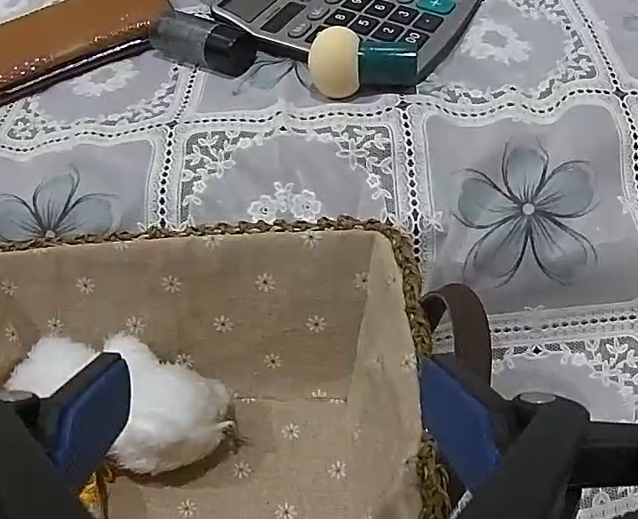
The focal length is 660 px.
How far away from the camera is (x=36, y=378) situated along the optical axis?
311 mm

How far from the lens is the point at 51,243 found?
1.050 feet

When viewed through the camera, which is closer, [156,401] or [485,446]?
[485,446]

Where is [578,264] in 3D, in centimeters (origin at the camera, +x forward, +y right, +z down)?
(28.9, 11.9, 0.4)

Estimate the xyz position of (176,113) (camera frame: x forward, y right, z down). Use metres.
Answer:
(0.357, -0.079, -0.081)

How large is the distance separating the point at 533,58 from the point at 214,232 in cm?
20.4

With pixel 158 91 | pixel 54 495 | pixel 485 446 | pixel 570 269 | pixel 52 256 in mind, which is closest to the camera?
pixel 54 495

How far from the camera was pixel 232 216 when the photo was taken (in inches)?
12.57

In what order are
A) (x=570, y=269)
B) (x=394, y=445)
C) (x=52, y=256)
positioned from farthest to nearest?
(x=52, y=256) > (x=570, y=269) > (x=394, y=445)

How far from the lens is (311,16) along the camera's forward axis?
0.392 metres

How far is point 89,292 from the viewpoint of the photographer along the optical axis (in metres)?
0.325

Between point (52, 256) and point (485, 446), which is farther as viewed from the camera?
point (52, 256)

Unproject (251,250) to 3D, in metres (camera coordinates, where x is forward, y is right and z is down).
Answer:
(0.309, -0.031, -0.004)

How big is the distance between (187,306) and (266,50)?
0.168m

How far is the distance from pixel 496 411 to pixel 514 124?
0.816ft

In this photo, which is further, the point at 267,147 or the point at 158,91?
the point at 158,91

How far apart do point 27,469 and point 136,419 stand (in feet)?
0.733

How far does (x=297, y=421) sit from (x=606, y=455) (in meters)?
0.255

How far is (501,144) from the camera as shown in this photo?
31.5 centimetres

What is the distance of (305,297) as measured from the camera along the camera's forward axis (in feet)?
1.042

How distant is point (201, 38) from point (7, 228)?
158mm

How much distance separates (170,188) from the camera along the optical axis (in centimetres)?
32.3

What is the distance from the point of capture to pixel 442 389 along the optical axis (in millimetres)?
117
